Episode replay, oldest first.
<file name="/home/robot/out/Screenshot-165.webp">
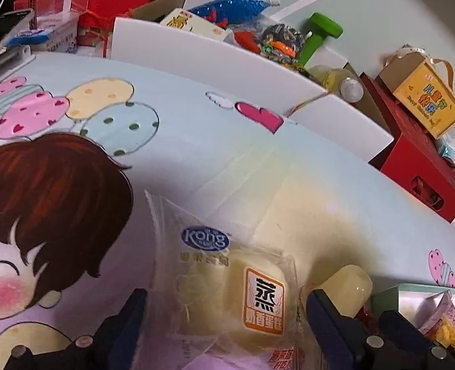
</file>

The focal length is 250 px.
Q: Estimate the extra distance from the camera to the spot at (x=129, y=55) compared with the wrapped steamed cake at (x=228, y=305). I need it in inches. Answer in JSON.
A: {"answer_in": 7.0}
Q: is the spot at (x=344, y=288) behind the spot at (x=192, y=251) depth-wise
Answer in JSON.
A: {"answer": true}
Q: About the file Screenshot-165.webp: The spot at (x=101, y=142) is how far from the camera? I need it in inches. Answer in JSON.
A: {"answer_in": 6.4}
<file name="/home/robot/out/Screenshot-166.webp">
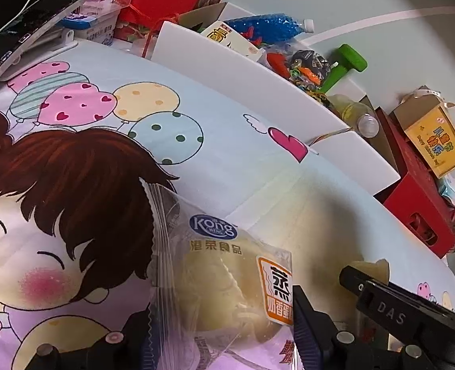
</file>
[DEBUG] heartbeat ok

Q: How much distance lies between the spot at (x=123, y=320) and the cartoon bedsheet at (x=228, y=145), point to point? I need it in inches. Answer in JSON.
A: {"answer_in": 6.5}
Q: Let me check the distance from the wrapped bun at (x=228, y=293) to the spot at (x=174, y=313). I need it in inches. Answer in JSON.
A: {"answer_in": 0.8}
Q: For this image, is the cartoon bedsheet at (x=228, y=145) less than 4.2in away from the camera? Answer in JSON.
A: {"answer": false}
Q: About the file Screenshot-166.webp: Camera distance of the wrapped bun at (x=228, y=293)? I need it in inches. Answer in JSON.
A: {"answer_in": 3.1}
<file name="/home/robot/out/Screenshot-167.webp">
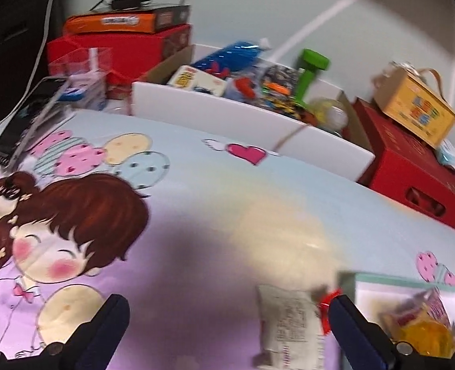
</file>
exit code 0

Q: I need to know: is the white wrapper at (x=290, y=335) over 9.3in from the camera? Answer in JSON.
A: {"answer": false}
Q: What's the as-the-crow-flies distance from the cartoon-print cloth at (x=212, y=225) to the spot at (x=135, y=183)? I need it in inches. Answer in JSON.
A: {"answer_in": 3.9}
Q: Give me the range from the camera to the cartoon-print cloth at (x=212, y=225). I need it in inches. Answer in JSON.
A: {"answer_in": 9.5}
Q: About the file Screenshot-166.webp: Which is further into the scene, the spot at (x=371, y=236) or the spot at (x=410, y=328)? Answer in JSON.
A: {"answer": "spot at (x=371, y=236)"}
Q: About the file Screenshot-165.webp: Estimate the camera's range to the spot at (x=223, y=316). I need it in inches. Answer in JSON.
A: {"answer_in": 3.3}
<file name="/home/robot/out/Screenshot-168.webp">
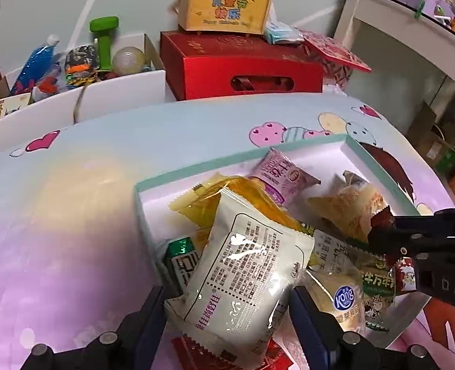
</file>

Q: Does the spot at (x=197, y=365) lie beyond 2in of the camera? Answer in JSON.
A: {"answer": true}
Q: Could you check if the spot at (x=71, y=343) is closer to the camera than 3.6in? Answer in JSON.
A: {"answer": false}
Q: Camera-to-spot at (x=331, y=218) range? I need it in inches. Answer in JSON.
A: {"answer_in": 8.5}
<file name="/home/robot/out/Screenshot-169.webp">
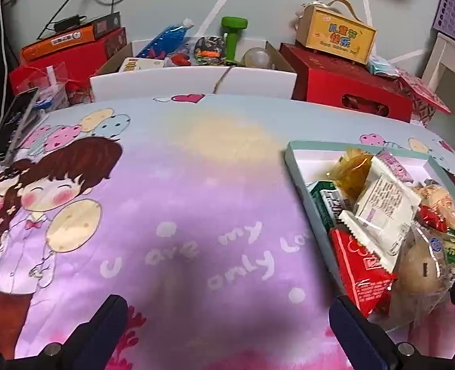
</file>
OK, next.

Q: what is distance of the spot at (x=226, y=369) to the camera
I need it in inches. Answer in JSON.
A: {"answer_in": 5.5}
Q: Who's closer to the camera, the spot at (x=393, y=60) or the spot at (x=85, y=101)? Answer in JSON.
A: {"answer": "spot at (x=85, y=101)"}
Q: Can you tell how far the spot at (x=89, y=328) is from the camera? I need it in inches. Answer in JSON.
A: {"answer_in": 2.6}
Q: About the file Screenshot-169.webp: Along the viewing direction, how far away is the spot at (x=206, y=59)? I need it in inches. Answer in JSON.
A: {"answer_in": 23.5}
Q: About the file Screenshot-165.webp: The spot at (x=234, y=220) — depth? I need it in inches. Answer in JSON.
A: {"answer_in": 6.5}
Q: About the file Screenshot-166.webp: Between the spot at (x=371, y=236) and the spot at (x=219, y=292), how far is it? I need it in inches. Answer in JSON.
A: {"answer_in": 10.4}
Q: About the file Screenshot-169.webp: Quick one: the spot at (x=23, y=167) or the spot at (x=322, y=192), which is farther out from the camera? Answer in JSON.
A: {"answer": "spot at (x=23, y=167)"}
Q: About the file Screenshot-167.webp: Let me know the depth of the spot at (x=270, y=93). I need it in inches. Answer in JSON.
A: {"answer_in": 20.9}
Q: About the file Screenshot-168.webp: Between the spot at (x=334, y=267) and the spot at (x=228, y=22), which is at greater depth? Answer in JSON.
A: {"answer": "spot at (x=228, y=22)"}
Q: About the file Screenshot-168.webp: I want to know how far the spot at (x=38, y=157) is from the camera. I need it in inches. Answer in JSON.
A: {"answer_in": 10.2}
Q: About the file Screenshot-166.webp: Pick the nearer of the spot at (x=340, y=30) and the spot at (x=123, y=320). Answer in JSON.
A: {"answer": "spot at (x=123, y=320)"}
